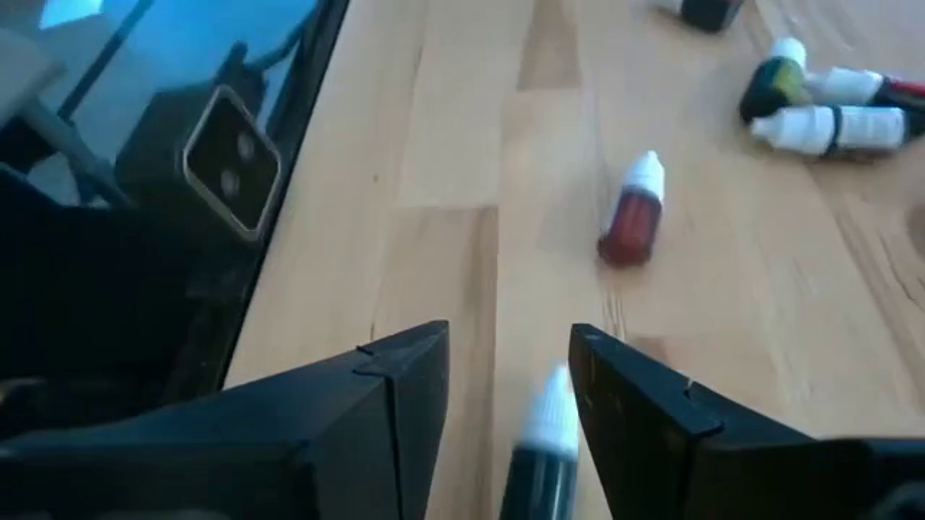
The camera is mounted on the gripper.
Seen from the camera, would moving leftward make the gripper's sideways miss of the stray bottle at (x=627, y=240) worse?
yes

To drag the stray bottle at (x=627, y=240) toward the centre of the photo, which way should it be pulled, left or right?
left

